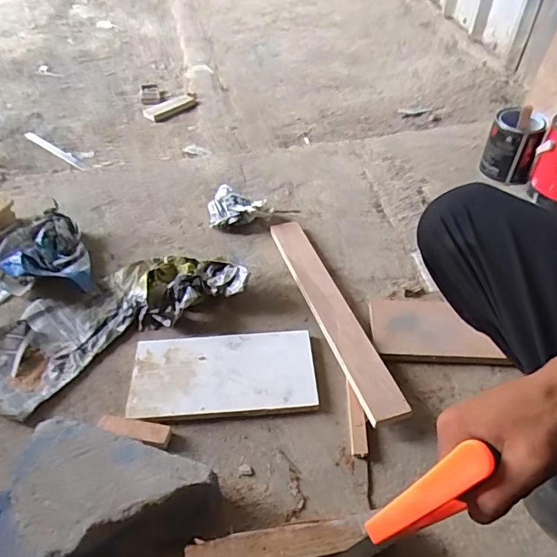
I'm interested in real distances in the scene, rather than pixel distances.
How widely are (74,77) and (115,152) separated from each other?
51.2 cm

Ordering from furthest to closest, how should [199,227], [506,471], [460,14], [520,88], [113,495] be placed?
[460,14], [520,88], [199,227], [113,495], [506,471]

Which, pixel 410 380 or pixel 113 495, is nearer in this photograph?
pixel 113 495

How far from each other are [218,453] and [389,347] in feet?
0.985

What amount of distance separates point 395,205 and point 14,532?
0.863m

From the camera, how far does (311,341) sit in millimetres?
749

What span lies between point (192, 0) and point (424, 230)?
6.428ft

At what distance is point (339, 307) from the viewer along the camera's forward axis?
780 mm

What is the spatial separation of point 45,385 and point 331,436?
43.0 cm

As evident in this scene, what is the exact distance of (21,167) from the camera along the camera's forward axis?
1176mm

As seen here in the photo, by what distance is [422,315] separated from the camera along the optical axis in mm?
766

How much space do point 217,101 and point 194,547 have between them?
1245 millimetres

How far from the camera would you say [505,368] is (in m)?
0.702

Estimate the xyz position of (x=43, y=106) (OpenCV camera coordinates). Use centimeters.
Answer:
(-66.4, -48.3, 137.9)

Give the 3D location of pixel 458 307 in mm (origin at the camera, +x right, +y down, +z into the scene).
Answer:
(214, 35, 548)

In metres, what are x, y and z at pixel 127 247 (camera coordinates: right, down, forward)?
(-0.295, -0.058, 0.931)

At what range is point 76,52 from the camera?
1657 millimetres

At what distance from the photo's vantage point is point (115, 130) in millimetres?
1318

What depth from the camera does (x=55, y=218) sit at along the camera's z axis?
89.3 centimetres

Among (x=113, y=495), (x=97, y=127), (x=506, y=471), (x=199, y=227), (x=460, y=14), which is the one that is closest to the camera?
(x=506, y=471)

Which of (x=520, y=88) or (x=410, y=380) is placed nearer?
(x=410, y=380)

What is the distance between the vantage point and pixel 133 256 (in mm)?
915

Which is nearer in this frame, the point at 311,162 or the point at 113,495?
the point at 113,495
